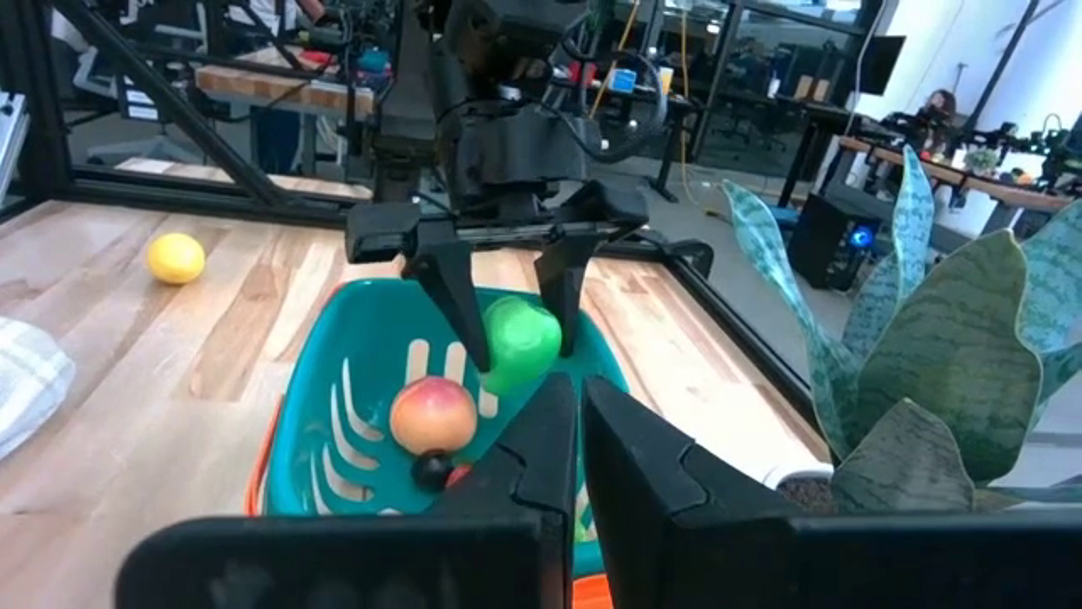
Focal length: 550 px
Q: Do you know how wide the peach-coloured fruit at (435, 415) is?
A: 0.062 meters
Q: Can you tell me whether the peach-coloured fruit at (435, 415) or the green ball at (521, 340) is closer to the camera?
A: the green ball
